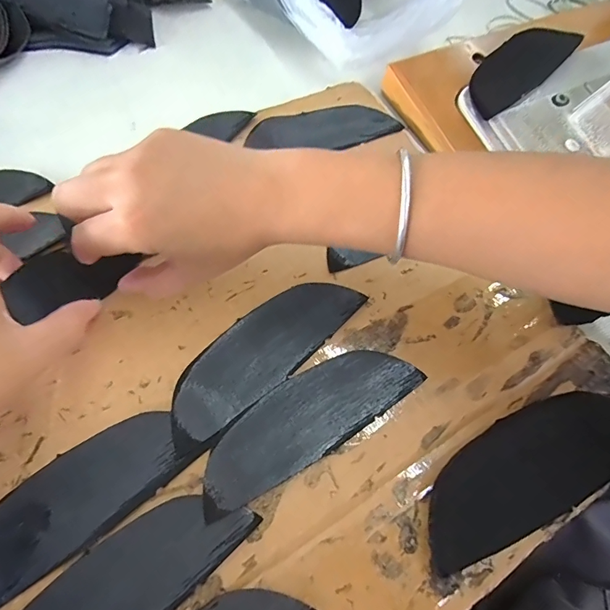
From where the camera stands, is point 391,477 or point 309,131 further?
point 309,131

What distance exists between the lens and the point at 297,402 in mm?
245

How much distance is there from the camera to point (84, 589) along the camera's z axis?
7.81 inches

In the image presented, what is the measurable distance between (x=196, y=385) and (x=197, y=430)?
26mm

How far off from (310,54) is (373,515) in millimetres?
387

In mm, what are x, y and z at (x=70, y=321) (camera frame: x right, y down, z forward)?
(-125, 9, 220)

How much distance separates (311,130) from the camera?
1.098ft

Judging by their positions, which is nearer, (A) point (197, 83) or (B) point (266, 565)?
(B) point (266, 565)

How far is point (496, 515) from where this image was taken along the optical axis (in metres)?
0.216

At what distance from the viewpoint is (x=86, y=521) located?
0.689 ft

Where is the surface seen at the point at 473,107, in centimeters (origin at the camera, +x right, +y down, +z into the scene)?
(13.8, -16.2, 33.8)

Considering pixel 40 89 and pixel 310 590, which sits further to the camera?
pixel 40 89

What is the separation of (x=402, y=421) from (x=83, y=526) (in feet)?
0.589

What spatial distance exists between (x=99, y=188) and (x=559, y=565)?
532 mm

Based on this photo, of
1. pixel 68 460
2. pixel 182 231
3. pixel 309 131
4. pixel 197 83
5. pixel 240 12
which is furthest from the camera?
pixel 240 12

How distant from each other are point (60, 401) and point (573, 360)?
1.047ft

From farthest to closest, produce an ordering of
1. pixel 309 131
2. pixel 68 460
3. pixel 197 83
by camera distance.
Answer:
pixel 197 83, pixel 309 131, pixel 68 460

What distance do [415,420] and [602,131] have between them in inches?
10.85

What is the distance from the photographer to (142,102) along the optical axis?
353 mm

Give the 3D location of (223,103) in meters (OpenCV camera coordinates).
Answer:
(-0.070, -0.174, 0.356)

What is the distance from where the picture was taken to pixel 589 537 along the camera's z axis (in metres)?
0.427

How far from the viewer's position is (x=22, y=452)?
22.4 cm

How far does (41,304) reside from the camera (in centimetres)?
25.0
